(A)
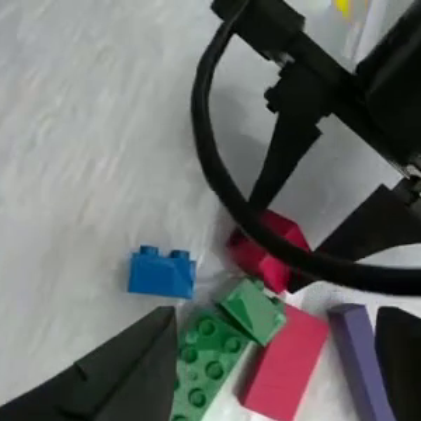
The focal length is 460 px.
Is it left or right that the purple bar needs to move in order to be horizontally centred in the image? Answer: left
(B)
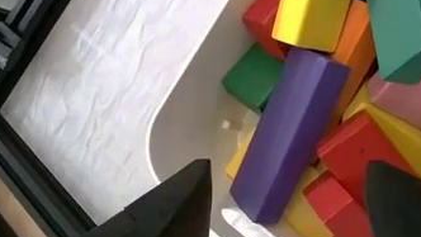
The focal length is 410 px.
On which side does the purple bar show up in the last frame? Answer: right
